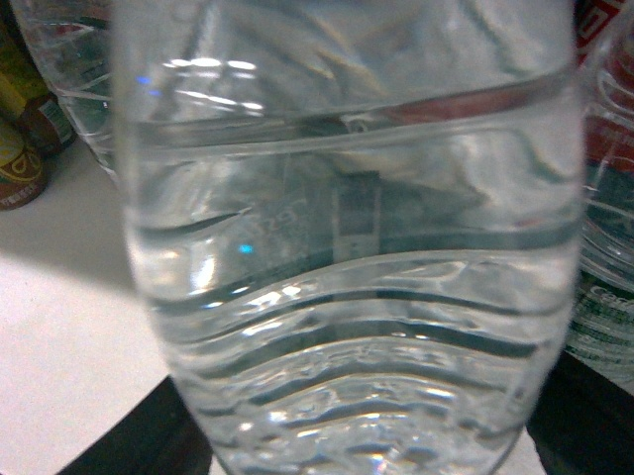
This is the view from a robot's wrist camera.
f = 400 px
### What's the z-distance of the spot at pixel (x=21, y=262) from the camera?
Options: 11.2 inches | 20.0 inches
11.2 inches

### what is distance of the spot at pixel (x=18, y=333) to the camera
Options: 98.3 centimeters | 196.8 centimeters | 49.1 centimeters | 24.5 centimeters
24.5 centimeters

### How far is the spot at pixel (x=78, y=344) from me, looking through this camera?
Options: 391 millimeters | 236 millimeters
236 millimeters

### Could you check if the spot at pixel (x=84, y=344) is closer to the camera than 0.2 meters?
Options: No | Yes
No

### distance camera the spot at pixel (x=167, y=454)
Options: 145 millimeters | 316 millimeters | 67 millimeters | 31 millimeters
67 millimeters

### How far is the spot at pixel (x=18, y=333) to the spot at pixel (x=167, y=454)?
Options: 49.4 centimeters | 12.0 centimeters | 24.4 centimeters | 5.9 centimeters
24.4 centimeters

